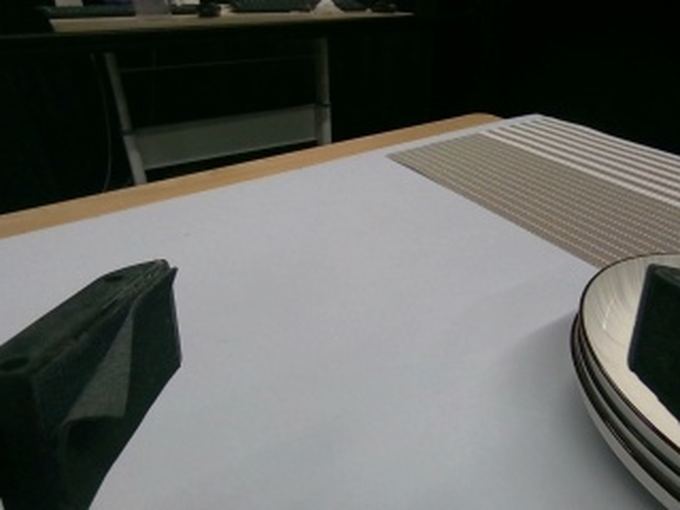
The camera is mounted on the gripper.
point x=5, y=173 range from camera: 1.41m
measured depth of point x=103, y=107: 1.50m
closer to camera (point x=353, y=128 vs point x=26, y=185): Point x=26, y=185
direct distance point x=103, y=107–point x=26, y=185: 0.34m
distance from camera to point x=192, y=39: 1.17m
depth order point x=20, y=283 vs point x=360, y=181 - farther: Point x=360, y=181
